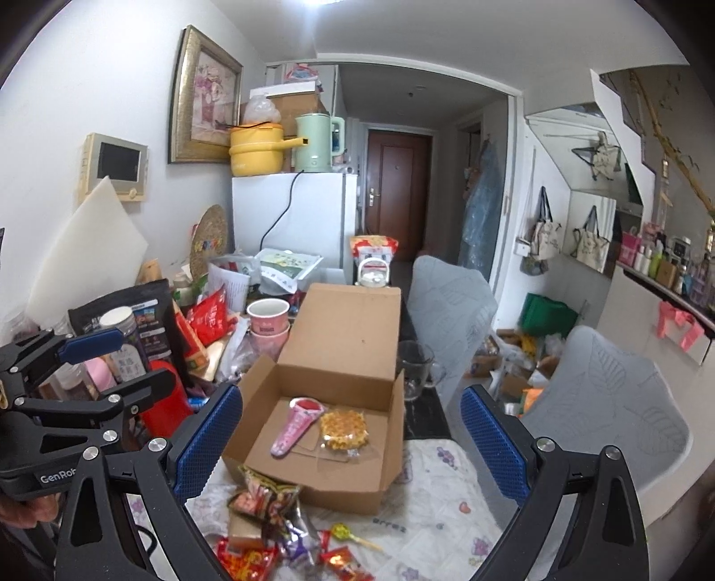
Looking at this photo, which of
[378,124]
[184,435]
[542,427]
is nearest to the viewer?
[184,435]

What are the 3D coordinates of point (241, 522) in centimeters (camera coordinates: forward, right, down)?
(25.0, -14.2, 27.9)

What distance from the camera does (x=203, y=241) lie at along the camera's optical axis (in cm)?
67.1

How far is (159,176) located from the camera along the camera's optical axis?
1.974 ft

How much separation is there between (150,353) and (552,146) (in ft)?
8.043

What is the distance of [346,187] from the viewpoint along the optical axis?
0.989 metres

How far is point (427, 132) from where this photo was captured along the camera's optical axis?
10.381 ft

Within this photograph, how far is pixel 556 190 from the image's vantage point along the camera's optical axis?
151.8 centimetres

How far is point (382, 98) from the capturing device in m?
2.031

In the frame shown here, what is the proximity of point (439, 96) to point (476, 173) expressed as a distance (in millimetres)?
769

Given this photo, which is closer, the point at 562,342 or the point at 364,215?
the point at 562,342

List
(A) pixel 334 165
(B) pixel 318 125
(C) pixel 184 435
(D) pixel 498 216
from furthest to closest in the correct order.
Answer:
(D) pixel 498 216 → (A) pixel 334 165 → (B) pixel 318 125 → (C) pixel 184 435

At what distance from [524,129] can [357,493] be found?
214.7 centimetres

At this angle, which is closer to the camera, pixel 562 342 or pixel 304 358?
pixel 304 358

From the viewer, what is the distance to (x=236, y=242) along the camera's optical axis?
1074 millimetres

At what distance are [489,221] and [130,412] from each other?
7.208 ft

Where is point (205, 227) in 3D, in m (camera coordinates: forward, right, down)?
(0.660, -0.403, -0.214)

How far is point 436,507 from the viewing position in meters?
0.325

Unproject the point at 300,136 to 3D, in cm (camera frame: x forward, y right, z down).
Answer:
(92.0, -20.1, -65.9)

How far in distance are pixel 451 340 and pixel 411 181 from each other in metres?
3.468

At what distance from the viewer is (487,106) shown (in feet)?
5.501

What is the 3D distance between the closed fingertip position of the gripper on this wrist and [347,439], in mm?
354

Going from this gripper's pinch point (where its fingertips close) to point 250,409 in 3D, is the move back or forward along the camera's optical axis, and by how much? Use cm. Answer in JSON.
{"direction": "forward", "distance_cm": 29.2}

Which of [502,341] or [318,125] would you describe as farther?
[502,341]

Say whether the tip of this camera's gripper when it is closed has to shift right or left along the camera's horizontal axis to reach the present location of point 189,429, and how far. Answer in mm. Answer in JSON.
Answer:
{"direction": "left", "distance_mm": 56}

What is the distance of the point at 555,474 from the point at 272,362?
51.5 centimetres

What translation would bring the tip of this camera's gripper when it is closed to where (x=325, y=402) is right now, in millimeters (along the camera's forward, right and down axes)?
(412, -56, 162)
